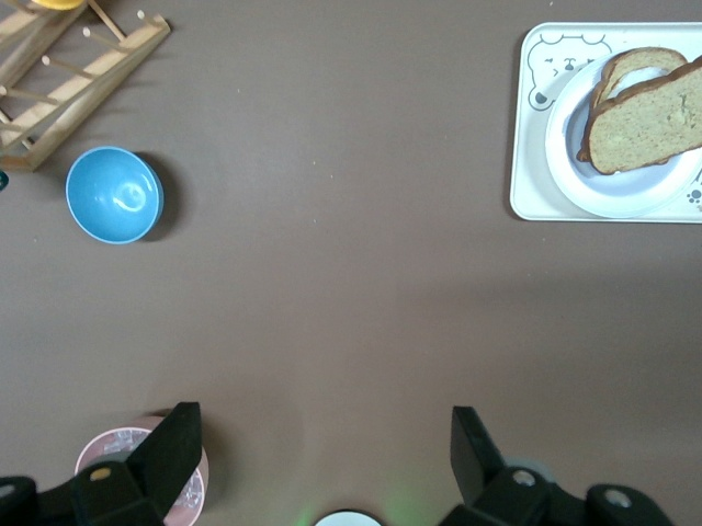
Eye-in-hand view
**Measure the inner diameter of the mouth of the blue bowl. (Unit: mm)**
123 millimeters

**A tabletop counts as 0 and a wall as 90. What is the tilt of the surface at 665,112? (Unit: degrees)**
27 degrees

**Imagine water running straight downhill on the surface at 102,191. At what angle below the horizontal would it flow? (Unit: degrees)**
28 degrees

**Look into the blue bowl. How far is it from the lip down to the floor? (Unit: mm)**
34 millimeters

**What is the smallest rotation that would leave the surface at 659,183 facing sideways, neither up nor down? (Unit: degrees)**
87 degrees

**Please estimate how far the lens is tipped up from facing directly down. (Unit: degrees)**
10 degrees

